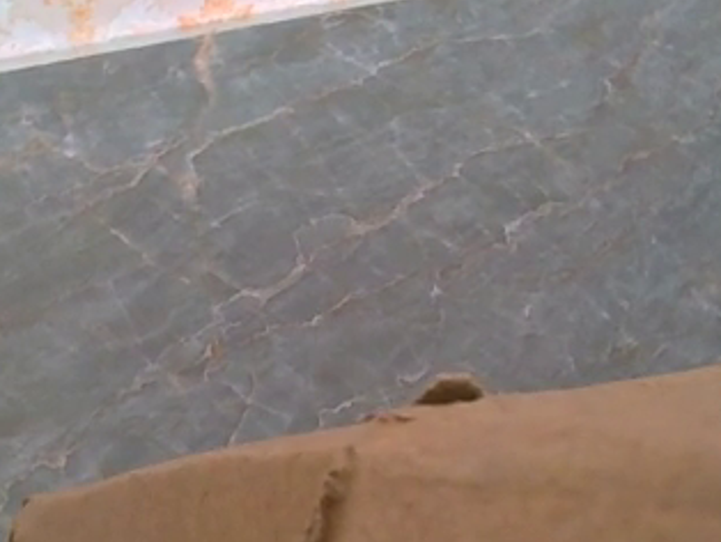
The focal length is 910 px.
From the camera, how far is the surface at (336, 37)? It's about 45.4cm away.
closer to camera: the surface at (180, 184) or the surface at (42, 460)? The closer one is the surface at (42, 460).
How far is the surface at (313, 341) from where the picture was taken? Roughly 33.8cm.
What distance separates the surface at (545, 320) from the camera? Somewhere near 37.1cm.
